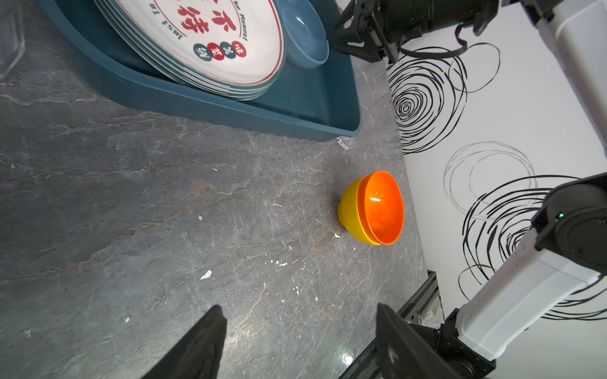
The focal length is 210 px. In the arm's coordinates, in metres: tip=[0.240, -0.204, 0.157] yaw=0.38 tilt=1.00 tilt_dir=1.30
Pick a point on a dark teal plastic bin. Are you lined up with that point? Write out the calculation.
Dark teal plastic bin: at (308, 105)
Spot straight below the gripper: (187, 284)
Error right in the picture ≈ 0.159 m
Error up in the picture ≈ 0.260 m
Picture right, in the arm's axes = (cos(yaw), sin(yaw)) = (cos(0.38), sin(0.38)) = (0.929, 0.371)
Picture up, in the arm's axes = (-sin(yaw), cos(yaw)) = (-0.371, 0.929)
Move = error right * picture right + error up * picture up = 0.159 * (0.929, 0.371) + 0.260 * (-0.371, 0.929) = (0.051, 0.301) m
Target = tip + move = (0.240, -0.204) + (0.051, 0.301) = (0.291, 0.097) m
Length of the move = sqrt(0.051^2 + 0.301^2) = 0.305 m
Lined up (within 0.02 m)? 0.305 >= 0.02, so no
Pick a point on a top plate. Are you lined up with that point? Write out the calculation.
Top plate: at (222, 37)
Spot straight below the gripper: (187, 284)
Error right in the picture ≈ -0.006 m (measured parallel to the ground, though from here the point appears right of the landing spot)
Error up in the picture ≈ 0.248 m
Picture right, in the arm's axes = (cos(yaw), sin(yaw)) = (cos(0.38), sin(0.38)) = (0.929, 0.371)
Picture up, in the arm's axes = (-sin(yaw), cos(yaw)) = (-0.371, 0.929)
Move = error right * picture right + error up * picture up = -0.006 * (0.929, 0.371) + 0.248 * (-0.371, 0.929) = (-0.098, 0.228) m
Target = tip + move = (0.240, -0.204) + (-0.098, 0.228) = (0.142, 0.024) m
Length of the move = sqrt((-0.098)^2 + 0.228^2) = 0.248 m
Lined up (within 0.02 m)? 0.248 >= 0.02, so no
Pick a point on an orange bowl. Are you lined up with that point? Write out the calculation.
Orange bowl: at (380, 198)
Spot straight below the gripper: (187, 284)
Error right in the picture ≈ 0.288 m
Error up in the picture ≈ 0.117 m
Picture right, in the arm's axes = (cos(yaw), sin(yaw)) = (cos(0.38), sin(0.38)) = (0.929, 0.371)
Picture up, in the arm's axes = (-sin(yaw), cos(yaw)) = (-0.371, 0.929)
Move = error right * picture right + error up * picture up = 0.288 * (0.929, 0.371) + 0.117 * (-0.371, 0.929) = (0.224, 0.216) m
Target = tip + move = (0.240, -0.204) + (0.224, 0.216) = (0.464, 0.012) m
Length of the move = sqrt(0.224^2 + 0.216^2) = 0.311 m
Lined up (within 0.02 m)? 0.311 >= 0.02, so no
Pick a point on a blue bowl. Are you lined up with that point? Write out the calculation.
Blue bowl: at (302, 57)
Spot straight below the gripper: (187, 284)
Error right in the picture ≈ 0.108 m
Error up in the picture ≈ 0.294 m
Picture right, in the arm's axes = (cos(yaw), sin(yaw)) = (cos(0.38), sin(0.38)) = (0.929, 0.371)
Picture up, in the arm's axes = (-sin(yaw), cos(yaw)) = (-0.371, 0.929)
Move = error right * picture right + error up * picture up = 0.108 * (0.929, 0.371) + 0.294 * (-0.371, 0.929) = (-0.009, 0.313) m
Target = tip + move = (0.240, -0.204) + (-0.009, 0.313) = (0.231, 0.109) m
Length of the move = sqrt((-0.009)^2 + 0.313^2) = 0.313 m
Lined up (within 0.02 m)? 0.313 >= 0.02, so no
